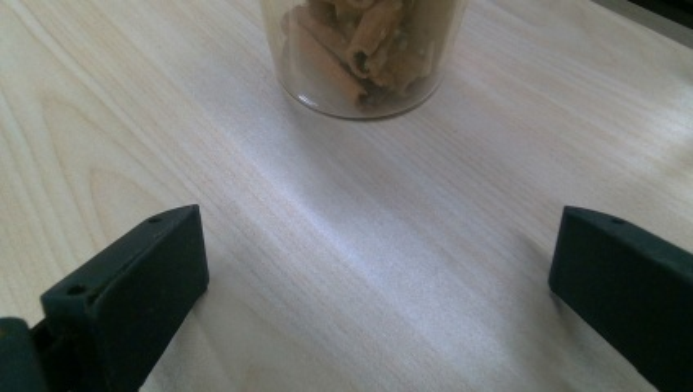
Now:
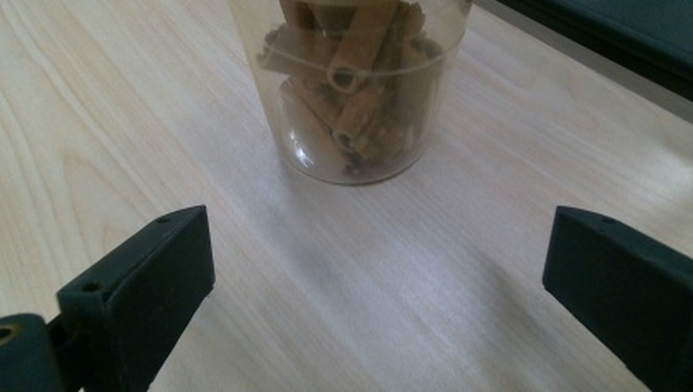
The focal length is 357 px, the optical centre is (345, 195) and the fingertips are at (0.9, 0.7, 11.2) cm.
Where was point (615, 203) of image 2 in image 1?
[639, 134]
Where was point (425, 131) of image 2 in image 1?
[444, 56]
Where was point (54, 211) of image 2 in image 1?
[33, 154]
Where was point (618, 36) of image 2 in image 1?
out of view
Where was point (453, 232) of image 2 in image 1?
[473, 164]
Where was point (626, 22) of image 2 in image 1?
out of view
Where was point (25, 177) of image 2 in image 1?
out of view
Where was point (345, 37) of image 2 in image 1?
out of view
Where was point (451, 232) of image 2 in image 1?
[471, 164]
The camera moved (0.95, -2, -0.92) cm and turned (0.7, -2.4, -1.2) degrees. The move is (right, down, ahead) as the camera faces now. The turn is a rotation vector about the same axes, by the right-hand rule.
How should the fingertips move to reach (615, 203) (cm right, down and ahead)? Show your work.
In image 1: (639, 134)
Lens distortion: small
With the camera's turn undone = (639, 134) rotated by (-0.7, 2.4, 1.2) degrees = (666, 143)
Parallax in y = 143 − 203 = -60 px
Pixels from centre = 143 − 195 = -52 px
Depth = (focal length × move down − pixels from centre × move ahead) / parallax = (357 × (-2) − (-52) × (-0.92)) / (-60) = (-714 − 47.84) / (-60) = -761.84 / (-60) = 12.7 cm
Right of the camera = (x − centre x) × depth / focal length = (615 − 345) × 12.7 / 357 = 9.6 cm
Down from the camera = (y − centre y) × depth / focal length = (203 − 195) × 12.7 / 357 = 0.3 cm
Offset = (right, down, depth) − fingertips = (9.6, 0.3, 12.7) − (0.9, 0.7, 11.2) = (8.7, -0.4, 1.5) cm
Is that point where the fingertips would close? no
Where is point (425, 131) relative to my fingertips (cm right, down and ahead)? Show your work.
In image 1: (444, 56)
Lens distortion: small
With the camera's turn undone = (444, 56) rotated by (-0.7, 2.4, 1.2) degrees = (463, 62)
Parallax in y = 62 − 131 = -69 px
Pixels from centre = 62 − 195 = -133 px
Depth = (focal length × move down − pixels from centre × move ahead) / parallax = (357 × (-2) − (-133) × (-0.92)) / (-69) = (-714 − 122.36) / (-69) = -836.36 / (-69) = 12.1 cm
Right of the camera = (x − centre x) × depth / focal length = (425 − 345) × 12.1 / 357 = 2.7 cm
Down from the camera = (y − centre y) × depth / focal length = (131 − 195) × 12.1 / 357 = -2.2 cm
Offset = (right, down, depth) − fingertips = (2.7, -2.2, 12.1) − (0.9, 0.7, 11.2) = (1.8, -2.9, 0.9) cm
Is that point where the fingertips would close? no
